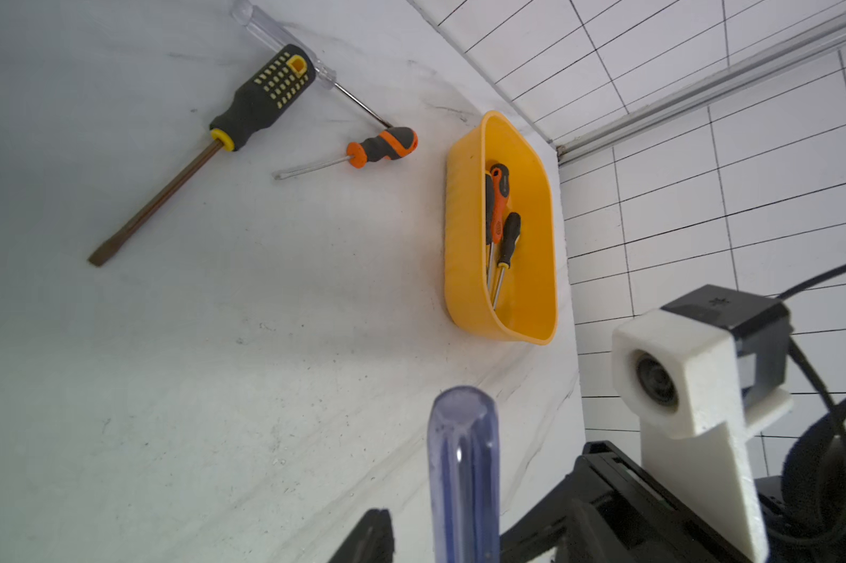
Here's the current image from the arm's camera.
Prompt: How long is the storage box near (463,257) at its longest point in millimeters?
Response: 245

